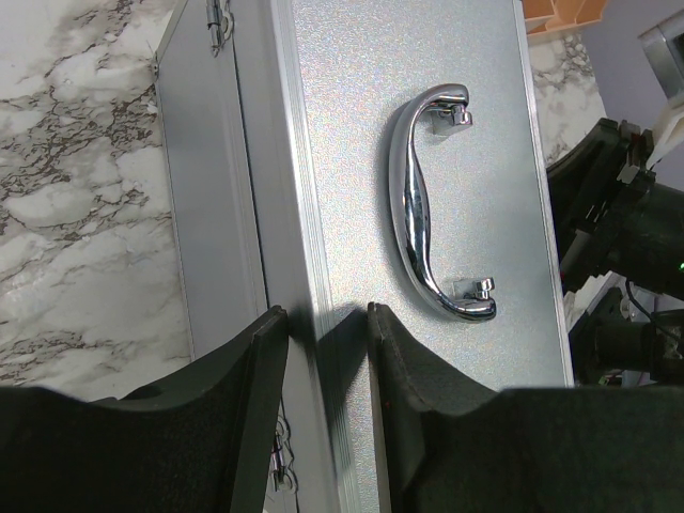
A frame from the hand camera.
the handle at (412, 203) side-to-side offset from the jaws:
Right 1.2 inches.
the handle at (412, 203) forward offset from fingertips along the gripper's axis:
1.3 inches.
